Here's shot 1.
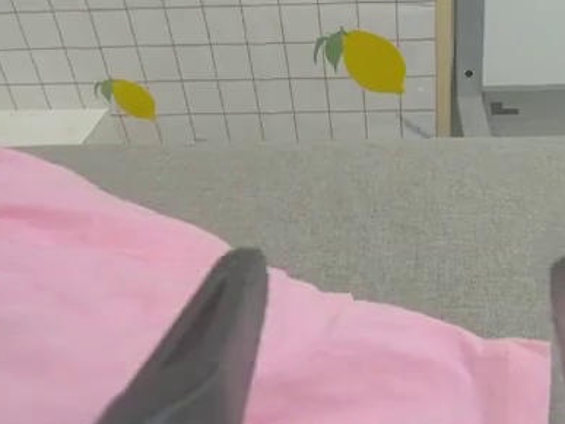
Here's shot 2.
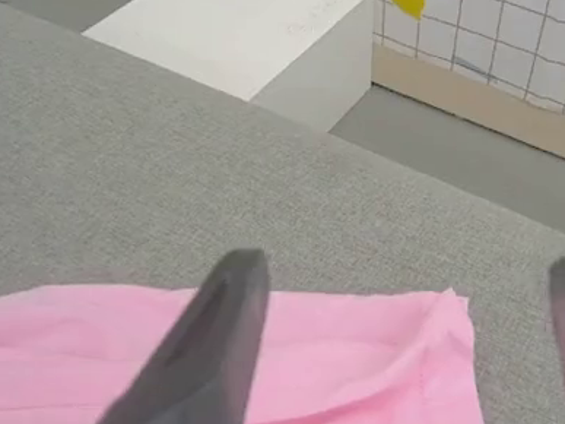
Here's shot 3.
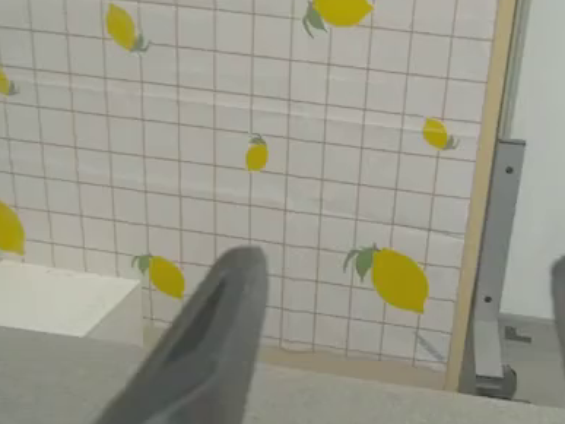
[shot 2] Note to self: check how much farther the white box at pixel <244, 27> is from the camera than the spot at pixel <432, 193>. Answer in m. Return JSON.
{"result_m": 0.471}
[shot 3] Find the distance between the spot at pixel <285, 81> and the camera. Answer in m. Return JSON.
{"result_m": 0.898}
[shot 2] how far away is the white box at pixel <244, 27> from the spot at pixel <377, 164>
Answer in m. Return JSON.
{"result_m": 0.497}
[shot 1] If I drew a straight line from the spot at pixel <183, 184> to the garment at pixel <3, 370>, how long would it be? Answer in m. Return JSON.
{"result_m": 0.177}
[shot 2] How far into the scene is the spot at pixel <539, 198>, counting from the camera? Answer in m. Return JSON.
{"result_m": 0.791}
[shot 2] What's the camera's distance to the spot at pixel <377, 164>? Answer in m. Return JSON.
{"result_m": 0.345}
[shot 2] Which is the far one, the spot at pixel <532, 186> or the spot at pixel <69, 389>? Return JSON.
{"result": "spot at pixel <532, 186>"}
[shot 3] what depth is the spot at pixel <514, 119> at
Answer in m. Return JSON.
{"result_m": 1.003}
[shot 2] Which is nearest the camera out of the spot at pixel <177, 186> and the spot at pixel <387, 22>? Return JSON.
{"result": "spot at pixel <177, 186>"}
